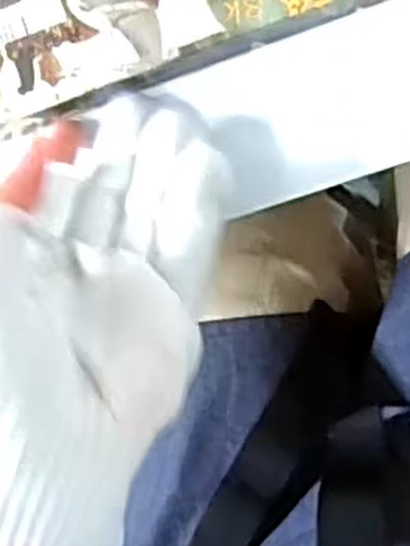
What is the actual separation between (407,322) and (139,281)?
0.810 ft

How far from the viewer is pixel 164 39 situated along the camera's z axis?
34.5 centimetres

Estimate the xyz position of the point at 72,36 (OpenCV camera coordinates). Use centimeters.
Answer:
(-5.0, -9.0, 35.3)

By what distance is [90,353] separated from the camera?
0.290 metres

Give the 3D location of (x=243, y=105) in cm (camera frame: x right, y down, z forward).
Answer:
(1.6, -6.6, 35.7)

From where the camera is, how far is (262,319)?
504 millimetres

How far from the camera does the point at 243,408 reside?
0.500 metres

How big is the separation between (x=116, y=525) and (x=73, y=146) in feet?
0.514

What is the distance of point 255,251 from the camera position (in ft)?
1.646

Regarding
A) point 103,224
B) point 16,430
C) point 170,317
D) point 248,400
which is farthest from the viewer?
point 248,400

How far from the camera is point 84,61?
35.2 centimetres

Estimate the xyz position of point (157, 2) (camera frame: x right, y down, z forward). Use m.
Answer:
(-0.017, -0.102, 0.346)

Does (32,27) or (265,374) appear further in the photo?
(265,374)

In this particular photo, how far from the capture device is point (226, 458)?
0.496 meters

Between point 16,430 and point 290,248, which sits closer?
point 16,430

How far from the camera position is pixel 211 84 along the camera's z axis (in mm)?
363

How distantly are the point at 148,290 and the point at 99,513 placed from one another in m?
0.077

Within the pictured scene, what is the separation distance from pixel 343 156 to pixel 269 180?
3.1 centimetres

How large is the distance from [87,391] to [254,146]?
12.7cm

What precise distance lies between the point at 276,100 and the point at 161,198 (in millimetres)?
69

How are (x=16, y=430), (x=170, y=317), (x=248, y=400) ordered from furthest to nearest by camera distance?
(x=248, y=400) → (x=170, y=317) → (x=16, y=430)

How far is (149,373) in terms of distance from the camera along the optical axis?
0.290m

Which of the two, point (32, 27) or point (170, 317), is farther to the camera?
point (32, 27)
